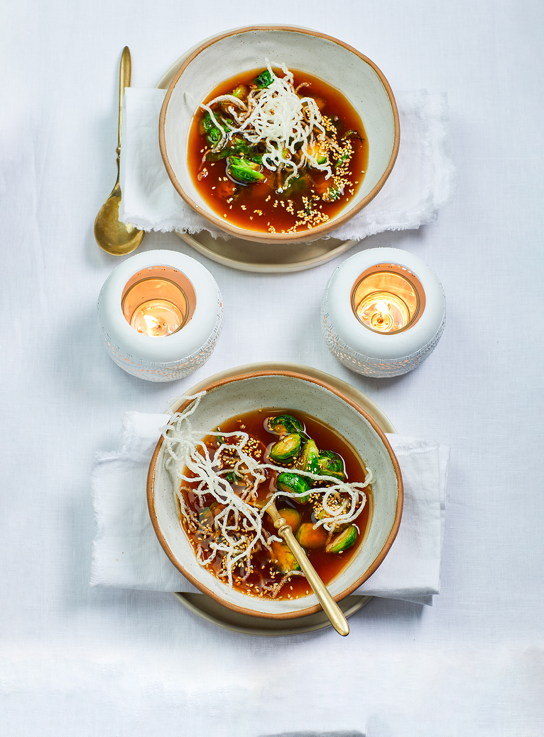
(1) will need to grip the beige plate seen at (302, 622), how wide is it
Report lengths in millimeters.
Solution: 231 millimeters.
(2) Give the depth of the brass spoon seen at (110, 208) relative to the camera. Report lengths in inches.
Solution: 34.4 inches.
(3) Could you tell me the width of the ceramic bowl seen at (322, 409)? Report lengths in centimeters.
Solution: 20.0 centimeters.
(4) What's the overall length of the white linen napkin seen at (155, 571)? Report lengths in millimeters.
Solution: 291 millimeters.
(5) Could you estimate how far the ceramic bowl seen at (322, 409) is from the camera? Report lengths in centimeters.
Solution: 82.4 centimeters.
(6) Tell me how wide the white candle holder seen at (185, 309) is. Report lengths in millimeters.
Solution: 107 millimeters.
